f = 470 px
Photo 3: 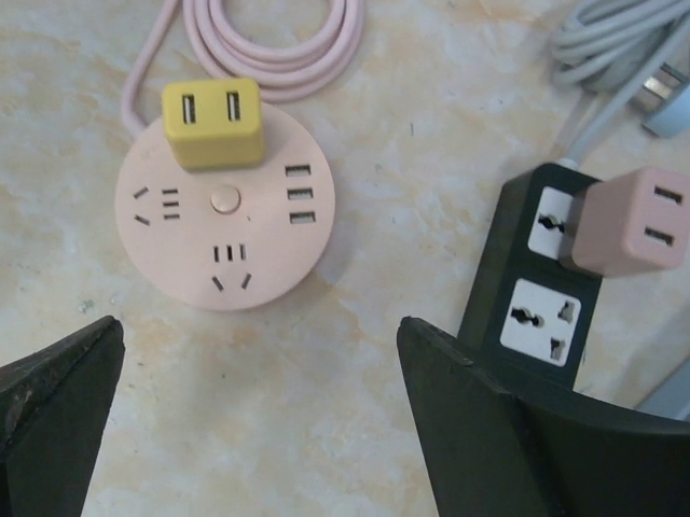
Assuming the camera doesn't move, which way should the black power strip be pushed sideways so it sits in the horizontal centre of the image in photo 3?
left
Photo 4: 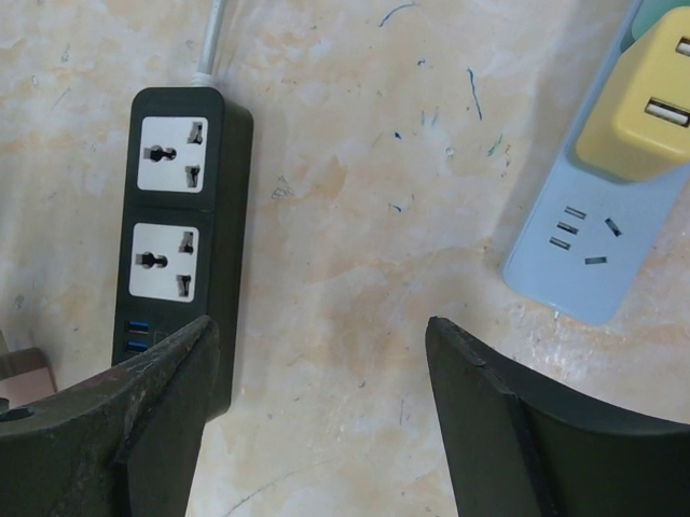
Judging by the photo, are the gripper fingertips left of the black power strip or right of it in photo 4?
right
